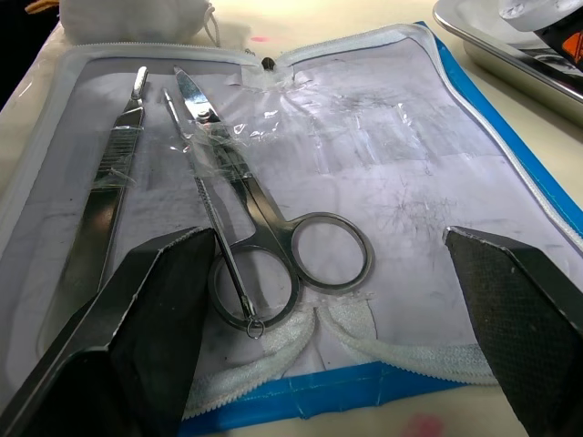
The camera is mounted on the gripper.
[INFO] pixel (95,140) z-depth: 12.5 centimetres
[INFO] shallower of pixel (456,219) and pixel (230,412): pixel (230,412)
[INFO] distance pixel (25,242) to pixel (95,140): 4.5 centimetres
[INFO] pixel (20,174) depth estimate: 10.7 centimetres
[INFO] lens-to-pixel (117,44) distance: 15.9 centimetres
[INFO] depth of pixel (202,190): 11.4 centimetres
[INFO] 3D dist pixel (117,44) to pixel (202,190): 9.6 centimetres
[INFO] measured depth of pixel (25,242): 9.6 centimetres
